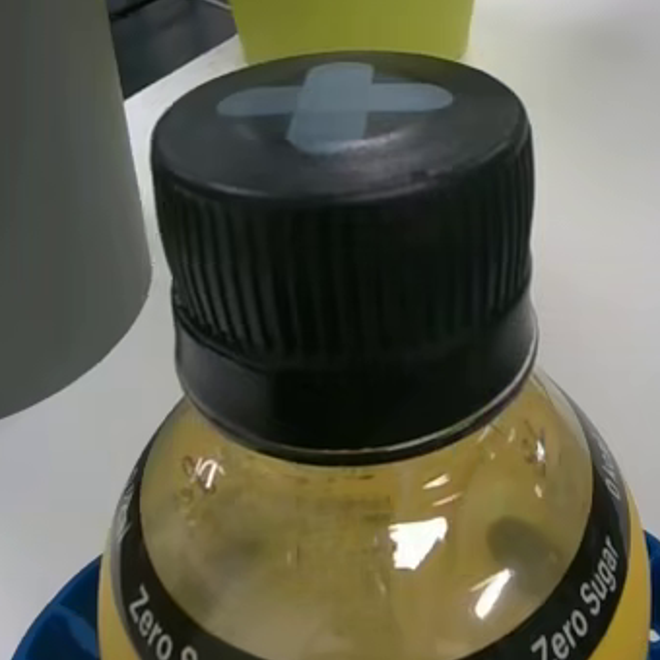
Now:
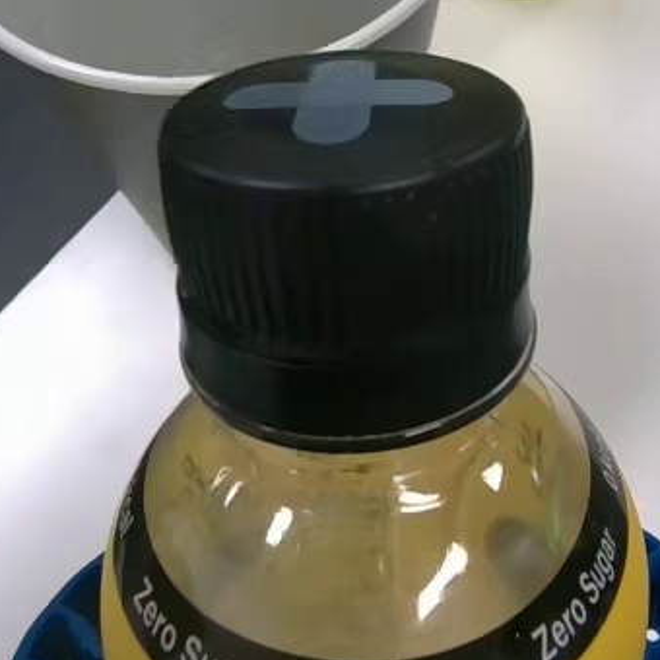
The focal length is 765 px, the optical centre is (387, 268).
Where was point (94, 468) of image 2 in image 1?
out of view
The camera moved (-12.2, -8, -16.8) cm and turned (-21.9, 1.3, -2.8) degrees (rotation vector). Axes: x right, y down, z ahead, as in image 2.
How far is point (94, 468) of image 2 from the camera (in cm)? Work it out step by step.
In image 1: out of view, so can't triangulate
Depth ≈ 41.5 cm
